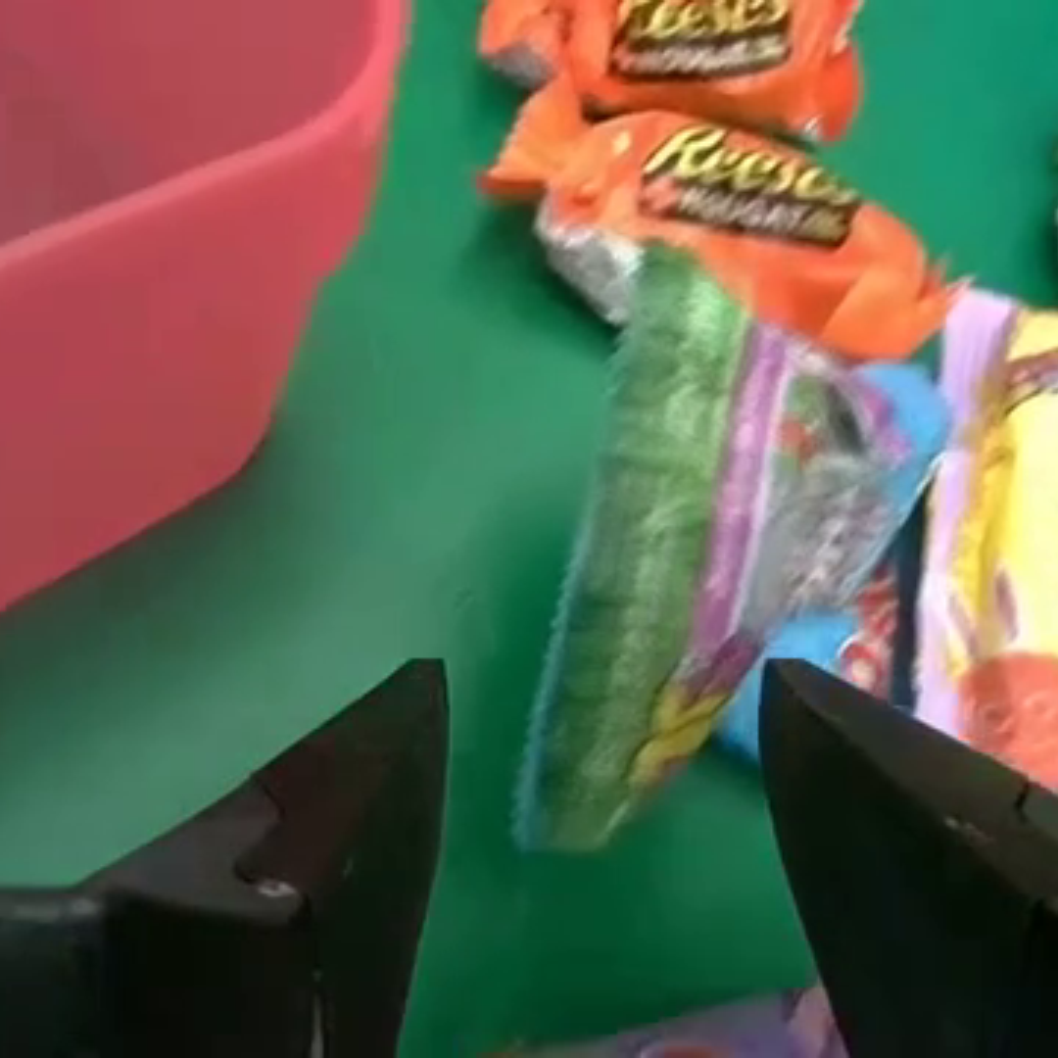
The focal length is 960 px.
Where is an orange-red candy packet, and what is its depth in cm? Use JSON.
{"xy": [642, 177], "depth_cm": 14.0}
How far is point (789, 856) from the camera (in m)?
0.10
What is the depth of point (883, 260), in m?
0.14
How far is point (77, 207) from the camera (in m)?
0.14
